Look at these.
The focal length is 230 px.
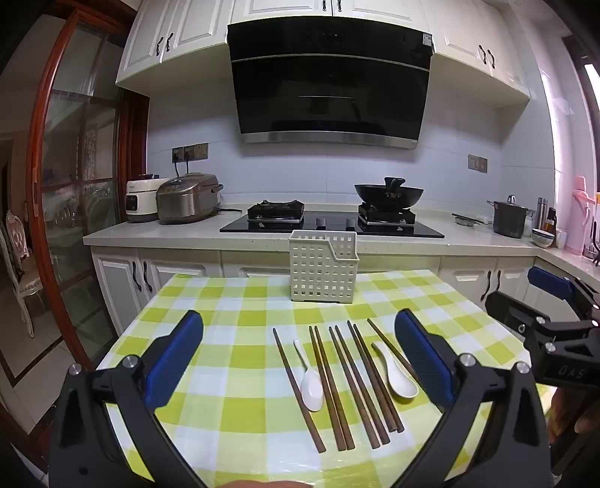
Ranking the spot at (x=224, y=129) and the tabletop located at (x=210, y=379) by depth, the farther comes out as the spot at (x=224, y=129).
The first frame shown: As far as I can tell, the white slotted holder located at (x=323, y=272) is 48.9 cm from the camera.
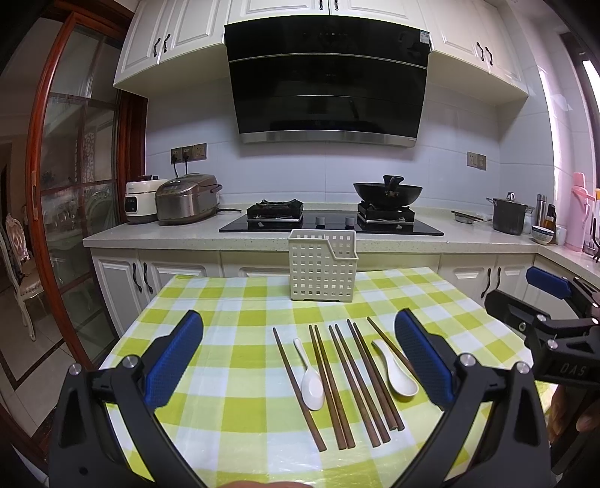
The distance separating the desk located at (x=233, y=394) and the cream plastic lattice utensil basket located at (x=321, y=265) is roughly 31.1 cm.
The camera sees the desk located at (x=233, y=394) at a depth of 26.2 cm.
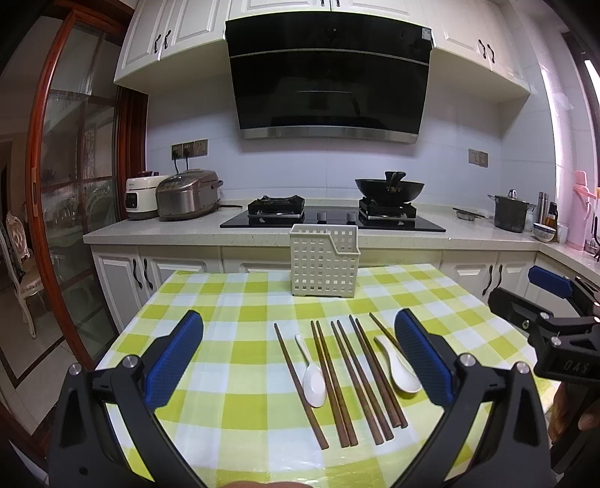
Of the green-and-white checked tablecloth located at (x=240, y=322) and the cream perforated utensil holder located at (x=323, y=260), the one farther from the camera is the cream perforated utensil holder.
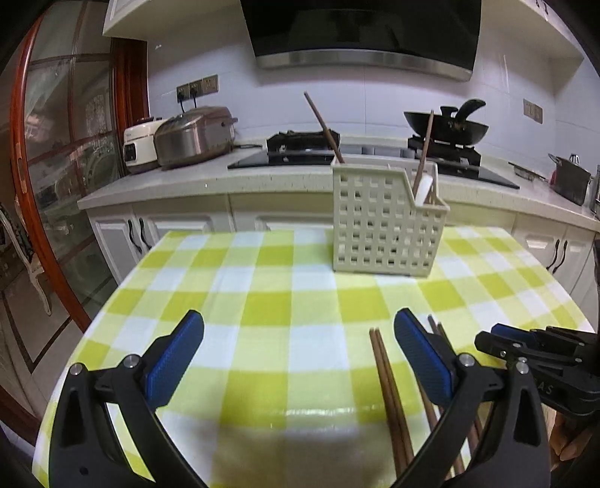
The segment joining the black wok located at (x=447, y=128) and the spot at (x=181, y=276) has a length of 73.0 cm.
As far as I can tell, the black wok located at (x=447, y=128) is 48.9 cm from the camera.
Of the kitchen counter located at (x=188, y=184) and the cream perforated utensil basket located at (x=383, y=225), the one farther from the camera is the kitchen counter.
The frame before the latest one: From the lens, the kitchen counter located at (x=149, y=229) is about 79.5 cm away.
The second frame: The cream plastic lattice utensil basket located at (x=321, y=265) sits 48.6 cm from the camera.
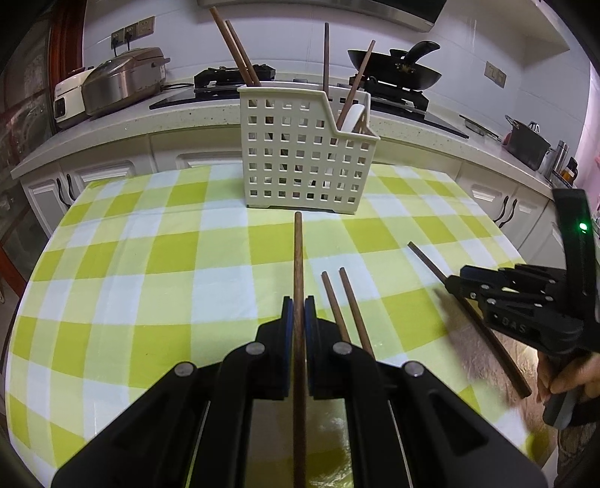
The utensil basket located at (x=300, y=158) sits 23.5 cm from the camera.
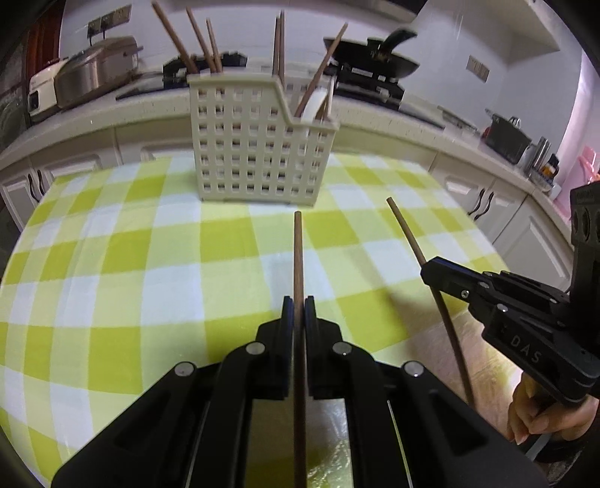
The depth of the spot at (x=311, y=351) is 8.0 cm.
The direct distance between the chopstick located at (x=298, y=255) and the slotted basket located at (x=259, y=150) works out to 12.6 cm.
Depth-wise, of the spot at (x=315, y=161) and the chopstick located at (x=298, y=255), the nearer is the chopstick located at (x=298, y=255).
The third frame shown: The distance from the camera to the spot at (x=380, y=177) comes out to 116.3 cm.
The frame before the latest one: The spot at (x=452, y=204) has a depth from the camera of 35.8 cm.
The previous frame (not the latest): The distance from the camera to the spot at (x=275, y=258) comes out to 23.0 cm.
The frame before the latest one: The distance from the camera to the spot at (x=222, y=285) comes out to 20.1 cm.
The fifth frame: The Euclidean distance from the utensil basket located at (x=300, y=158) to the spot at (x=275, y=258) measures 10.9 cm.
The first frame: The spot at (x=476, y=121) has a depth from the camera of 97.2 cm.
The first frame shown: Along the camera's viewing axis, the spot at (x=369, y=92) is 84.1 cm out.
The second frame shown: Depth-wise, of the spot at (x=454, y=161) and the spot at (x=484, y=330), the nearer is the spot at (x=484, y=330).
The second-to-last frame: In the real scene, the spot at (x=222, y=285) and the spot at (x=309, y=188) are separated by 14.5 cm, point to point.
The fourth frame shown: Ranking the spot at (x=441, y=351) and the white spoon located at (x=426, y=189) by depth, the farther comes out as the white spoon located at (x=426, y=189).
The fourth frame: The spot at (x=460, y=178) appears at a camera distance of 41.9 cm.
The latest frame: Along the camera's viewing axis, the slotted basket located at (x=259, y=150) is 21.7 cm out.
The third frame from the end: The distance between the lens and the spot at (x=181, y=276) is 32.7 cm.
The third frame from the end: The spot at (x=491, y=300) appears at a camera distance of 23.5 cm.
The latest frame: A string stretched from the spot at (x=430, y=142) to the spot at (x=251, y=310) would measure 49.1 cm.
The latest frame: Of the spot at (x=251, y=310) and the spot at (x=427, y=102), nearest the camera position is the spot at (x=251, y=310).
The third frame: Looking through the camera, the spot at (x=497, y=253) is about 65.1 cm away.
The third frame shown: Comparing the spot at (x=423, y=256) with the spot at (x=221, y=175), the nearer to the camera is the spot at (x=423, y=256).
